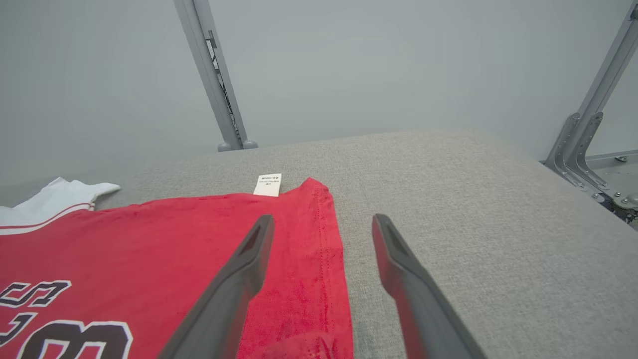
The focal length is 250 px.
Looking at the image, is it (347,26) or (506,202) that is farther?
(347,26)

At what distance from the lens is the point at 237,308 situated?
7.2 centimetres

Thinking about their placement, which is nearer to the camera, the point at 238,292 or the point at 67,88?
the point at 238,292

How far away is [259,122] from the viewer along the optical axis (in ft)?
2.15

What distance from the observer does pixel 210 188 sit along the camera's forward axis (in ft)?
0.92

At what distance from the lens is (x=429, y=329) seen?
0.203 ft

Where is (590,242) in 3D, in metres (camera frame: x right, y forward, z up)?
(0.227, 0.194, -0.036)

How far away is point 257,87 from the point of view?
599 mm

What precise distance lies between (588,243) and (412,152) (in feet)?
0.63

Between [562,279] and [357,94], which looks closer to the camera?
[562,279]

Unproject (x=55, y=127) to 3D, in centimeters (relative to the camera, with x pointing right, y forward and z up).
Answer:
(-69.1, 62.3, 18.8)

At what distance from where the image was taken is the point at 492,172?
27.8cm

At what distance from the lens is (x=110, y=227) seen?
23.7 cm

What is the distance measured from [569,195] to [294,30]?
21.79 inches

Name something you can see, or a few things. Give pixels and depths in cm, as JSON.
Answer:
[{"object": "white care label", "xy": [268, 184], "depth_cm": 26.9}, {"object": "metal bracket", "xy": [578, 150], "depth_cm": 67.7}]

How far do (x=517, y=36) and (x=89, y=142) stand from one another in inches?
43.29

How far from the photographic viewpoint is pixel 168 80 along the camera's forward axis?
578mm

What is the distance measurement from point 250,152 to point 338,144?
129 millimetres
